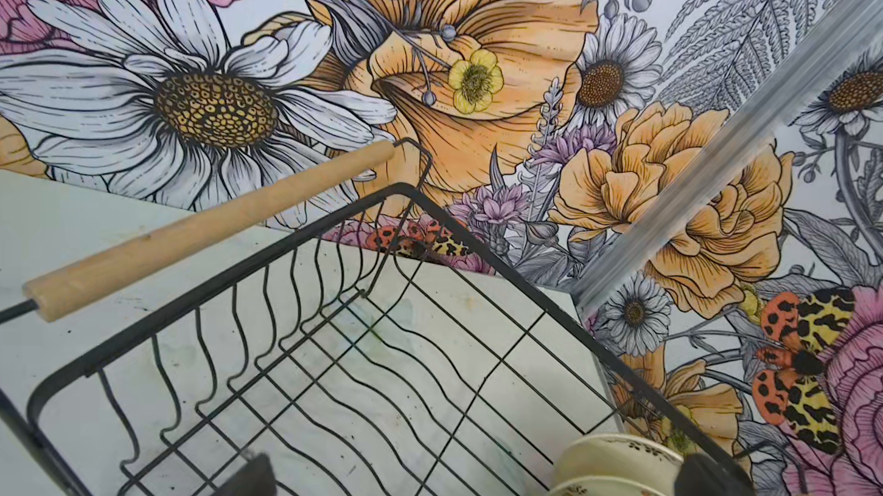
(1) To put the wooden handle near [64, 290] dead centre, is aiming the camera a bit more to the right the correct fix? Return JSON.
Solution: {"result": "no"}
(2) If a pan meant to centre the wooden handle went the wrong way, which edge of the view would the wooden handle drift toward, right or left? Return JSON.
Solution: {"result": "left"}
